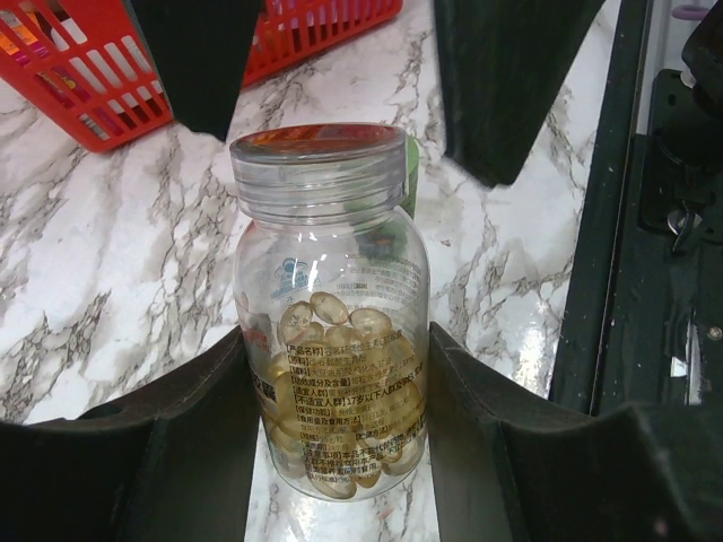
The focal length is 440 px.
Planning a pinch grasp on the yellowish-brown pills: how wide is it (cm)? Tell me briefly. Maybe 4.1 centimeters.
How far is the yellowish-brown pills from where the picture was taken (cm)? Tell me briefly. Around 10.2 centimeters.
